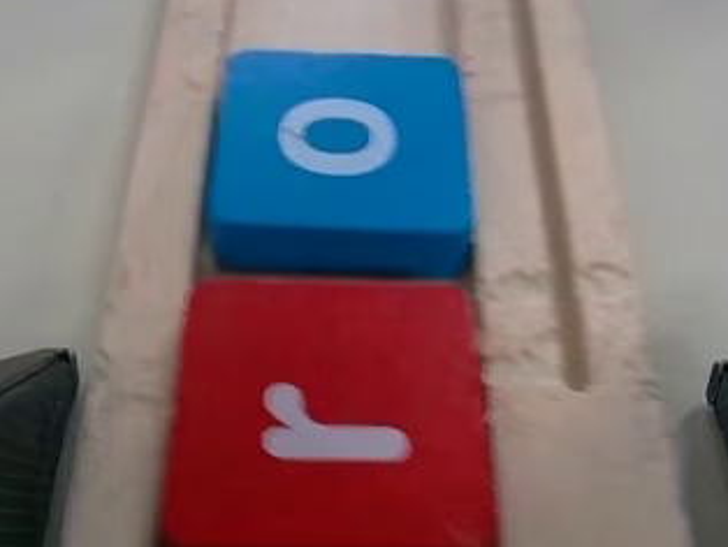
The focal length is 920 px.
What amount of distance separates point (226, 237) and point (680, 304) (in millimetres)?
57

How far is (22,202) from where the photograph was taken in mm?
126

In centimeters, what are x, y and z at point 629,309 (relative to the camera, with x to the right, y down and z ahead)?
(3.0, 0.4, 10.7)

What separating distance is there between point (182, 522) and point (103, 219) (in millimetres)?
56

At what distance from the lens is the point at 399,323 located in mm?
99

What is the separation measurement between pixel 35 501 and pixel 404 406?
0.120 feet

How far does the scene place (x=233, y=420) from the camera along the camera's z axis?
0.295ft

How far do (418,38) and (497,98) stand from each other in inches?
0.84

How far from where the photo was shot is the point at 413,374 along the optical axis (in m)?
0.095

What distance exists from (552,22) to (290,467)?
0.085m

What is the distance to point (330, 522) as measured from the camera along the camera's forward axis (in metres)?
0.083

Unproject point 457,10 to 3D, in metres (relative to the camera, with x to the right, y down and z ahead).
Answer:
(0.014, -0.040, 0.144)

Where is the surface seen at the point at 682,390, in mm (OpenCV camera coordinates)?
(38, 14, 111)

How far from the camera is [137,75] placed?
0.142 m

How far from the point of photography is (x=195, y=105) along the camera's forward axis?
0.416ft

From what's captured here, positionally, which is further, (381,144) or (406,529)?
(381,144)

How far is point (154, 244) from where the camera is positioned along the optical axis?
0.111m

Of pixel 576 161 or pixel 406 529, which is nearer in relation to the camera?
pixel 406 529

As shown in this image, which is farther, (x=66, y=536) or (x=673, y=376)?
(x=673, y=376)

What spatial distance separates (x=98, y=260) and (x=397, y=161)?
4.2 centimetres

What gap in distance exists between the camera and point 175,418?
0.091 m
